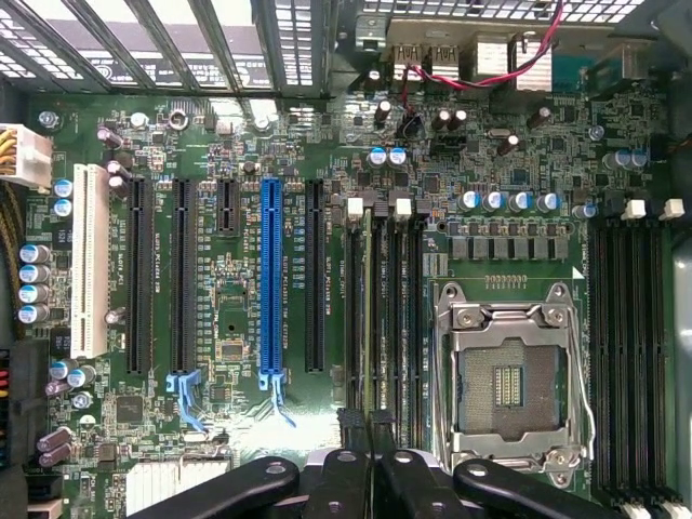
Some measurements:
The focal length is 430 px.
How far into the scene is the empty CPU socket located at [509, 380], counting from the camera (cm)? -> About 21.1 centimetres
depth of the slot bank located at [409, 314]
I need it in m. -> About 0.209 metres
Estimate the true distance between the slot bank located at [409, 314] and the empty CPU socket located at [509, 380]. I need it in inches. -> About 2.4 inches
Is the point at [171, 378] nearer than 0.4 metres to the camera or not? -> Yes
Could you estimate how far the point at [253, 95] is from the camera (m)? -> About 0.208 metres
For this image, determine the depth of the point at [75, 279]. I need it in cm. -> About 18.7 centimetres
